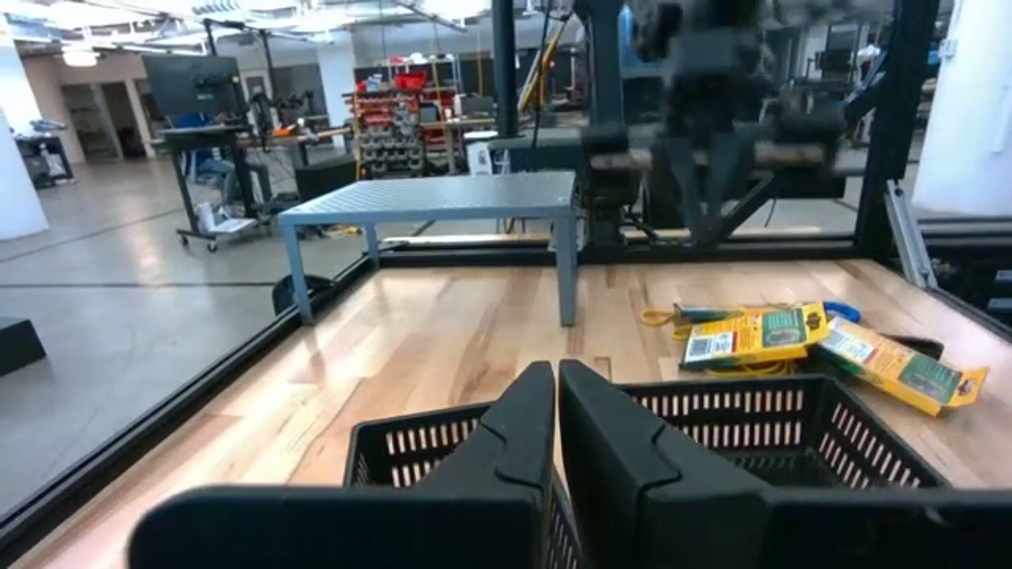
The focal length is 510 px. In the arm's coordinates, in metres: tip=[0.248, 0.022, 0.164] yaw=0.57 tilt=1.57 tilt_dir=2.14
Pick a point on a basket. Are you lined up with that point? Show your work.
Basket: at (402, 444)
Going straight down, the gripper lands: below the image
Gap right in the image ~ -0.087 m
Gap up in the image ~ 0.170 m
Image right, in the arm's axes = (cos(yaw), sin(yaw)) = (cos(0.57), sin(0.57)) = (0.842, 0.540)
Image up, in the arm's axes = (-sin(yaw), cos(yaw)) = (-0.540, 0.842)
Move = gap right * image right + gap up * image up = -0.087 * (0.842, 0.540) + 0.170 * (-0.540, 0.842) = (-0.165, 0.096) m
Goal = tip + move = (0.248, 0.022) + (-0.165, 0.096) = (0.083, 0.118) m
Length of the move = sqrt((-0.165)**2 + 0.096**2) = 0.191 m
Lined up (within 0.02 m)? 0.191 >= 0.02, so no
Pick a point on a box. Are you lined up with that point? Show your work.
Box: at (936, 388)
Going straight down, the gripper lands: below the image
Gap right in the image ~ 0.298 m
Gap up in the image ~ 0.233 m
Image right, in the arm's axes = (cos(yaw), sin(yaw)) = (cos(0.57), sin(0.57)) = (0.842, 0.540)
Image up, in the arm's axes = (-sin(yaw), cos(yaw)) = (-0.540, 0.842)
Move = gap right * image right + gap up * image up = 0.298 * (0.842, 0.540) + 0.233 * (-0.540, 0.842) = (0.125, 0.357) m
Goal = tip + move = (0.248, 0.022) + (0.125, 0.357) = (0.373, 0.379) m
Length of the move = sqrt(0.125**2 + 0.357**2) = 0.378 m
Lined up (within 0.02 m)? 0.378 >= 0.02, so no
